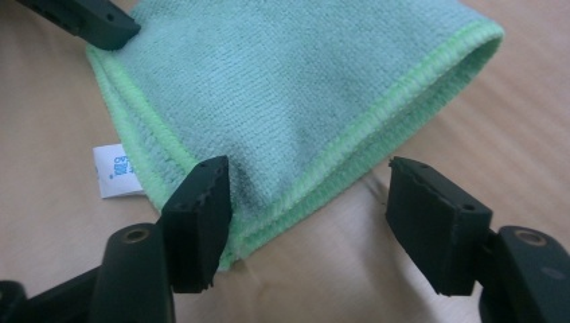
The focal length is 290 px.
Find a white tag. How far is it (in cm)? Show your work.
Position in the image: (117, 179)
Endpoints: (113, 145), (122, 196)
Apparent size = sqrt((122 - 113)**2 + (196 - 145)**2) = 52 px
Actual size ~ 2.1 cm
Depth = focal length * actual size / apparent size = 290 * 2.1 / 52 = 11.7 cm
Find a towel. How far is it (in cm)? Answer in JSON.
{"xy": [293, 85], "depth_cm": 9.7}
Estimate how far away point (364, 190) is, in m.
0.109
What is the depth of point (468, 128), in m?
0.120
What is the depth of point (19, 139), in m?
0.129
